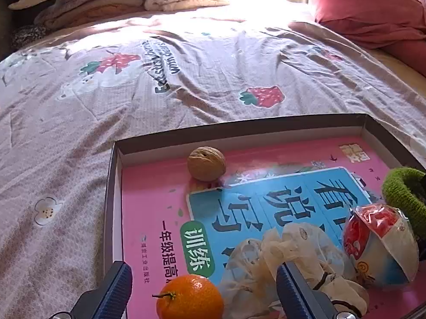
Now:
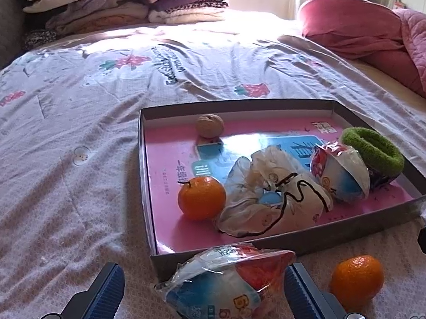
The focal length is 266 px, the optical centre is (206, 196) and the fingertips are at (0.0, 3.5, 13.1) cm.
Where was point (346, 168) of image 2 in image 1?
[394, 254]
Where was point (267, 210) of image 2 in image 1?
out of view
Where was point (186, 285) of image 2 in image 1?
out of view
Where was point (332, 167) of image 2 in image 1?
[374, 249]
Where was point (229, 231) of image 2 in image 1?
out of view
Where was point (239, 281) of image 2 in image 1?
out of view
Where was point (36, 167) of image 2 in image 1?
out of view
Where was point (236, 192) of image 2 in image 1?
[238, 300]
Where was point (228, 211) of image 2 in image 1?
out of view
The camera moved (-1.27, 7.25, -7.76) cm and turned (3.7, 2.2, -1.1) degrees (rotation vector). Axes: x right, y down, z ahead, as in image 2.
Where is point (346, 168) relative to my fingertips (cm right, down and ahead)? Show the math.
Same point in image 1: (394, 254)
Lens distortion: too large to triangulate
Estimated depth ≈ 21.4 cm
Right of the camera ≈ 12.5 cm
Down from the camera ≈ -2.5 cm
Offset = (right, down, depth) − fingertips = (12.5, -2.5, 21.4) − (0.0, 3.5, 13.1) = (12.5, -6.0, 8.3) cm
Between the fingers? no
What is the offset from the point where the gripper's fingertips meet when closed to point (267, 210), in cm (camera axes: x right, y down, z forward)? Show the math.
Same point in image 1: out of view, so can't triangulate
Estimated depth ≈ 19.0 cm
Right of the camera = (x − centre x) × depth / focal length = (267 − 206) × 19.0 / 266 = 4.4 cm
Down from the camera = (y − centre y) × depth / focal length = (210 − 196) × 19.0 / 266 = 1.0 cm
Offset = (right, down, depth) − fingertips = (4.4, 1.0, 19.0) − (0.0, 3.5, 13.1) = (4.4, -2.5, 5.9) cm
Between the fingers? no
